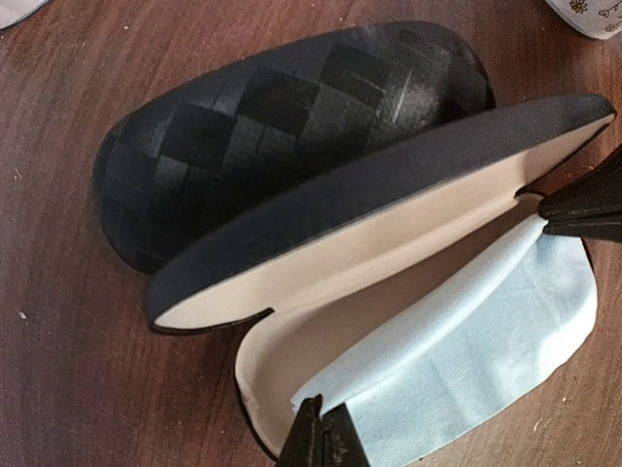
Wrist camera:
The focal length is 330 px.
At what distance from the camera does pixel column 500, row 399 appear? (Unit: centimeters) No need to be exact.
9
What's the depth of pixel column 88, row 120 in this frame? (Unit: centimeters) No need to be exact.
13
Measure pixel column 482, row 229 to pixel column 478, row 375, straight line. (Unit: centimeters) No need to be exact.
5
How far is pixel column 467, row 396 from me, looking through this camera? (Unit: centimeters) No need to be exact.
9
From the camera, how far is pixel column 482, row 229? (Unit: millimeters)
116
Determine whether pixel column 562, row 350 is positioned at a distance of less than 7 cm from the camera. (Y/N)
N
